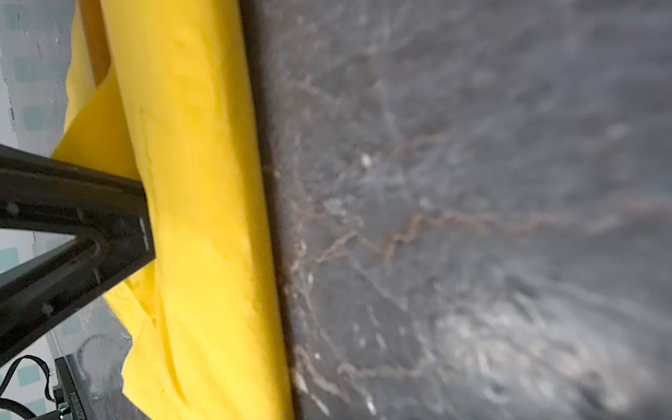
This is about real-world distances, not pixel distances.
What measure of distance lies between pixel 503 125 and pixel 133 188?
0.093 m

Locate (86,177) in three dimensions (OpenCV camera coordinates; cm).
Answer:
(-6.4, -0.8, 10.8)

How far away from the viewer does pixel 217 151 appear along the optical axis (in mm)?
77

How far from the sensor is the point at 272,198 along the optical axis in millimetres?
80

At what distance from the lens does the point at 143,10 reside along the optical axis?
0.083 meters

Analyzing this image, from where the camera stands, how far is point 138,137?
9.7 cm

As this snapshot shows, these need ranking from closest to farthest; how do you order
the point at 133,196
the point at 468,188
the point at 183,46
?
the point at 468,188 < the point at 183,46 < the point at 133,196

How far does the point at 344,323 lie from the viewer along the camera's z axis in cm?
7.0

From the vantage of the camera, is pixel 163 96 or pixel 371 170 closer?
pixel 371 170

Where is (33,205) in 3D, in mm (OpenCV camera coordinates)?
(-71, -1, 97)

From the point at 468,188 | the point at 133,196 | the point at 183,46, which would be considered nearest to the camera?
the point at 468,188

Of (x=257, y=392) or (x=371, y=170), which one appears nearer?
(x=371, y=170)

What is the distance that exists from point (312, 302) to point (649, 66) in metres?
0.051

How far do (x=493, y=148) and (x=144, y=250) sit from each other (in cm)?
9.3

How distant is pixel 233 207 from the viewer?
0.254 feet

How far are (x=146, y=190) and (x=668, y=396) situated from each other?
4.15 inches

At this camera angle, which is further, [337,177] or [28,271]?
[28,271]

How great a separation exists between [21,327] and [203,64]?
81 millimetres

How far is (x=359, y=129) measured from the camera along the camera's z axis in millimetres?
62

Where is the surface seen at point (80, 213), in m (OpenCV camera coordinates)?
(-0.062, 0.001, 0.103)

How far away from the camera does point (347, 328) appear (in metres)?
0.070

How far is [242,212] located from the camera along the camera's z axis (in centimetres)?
7.6
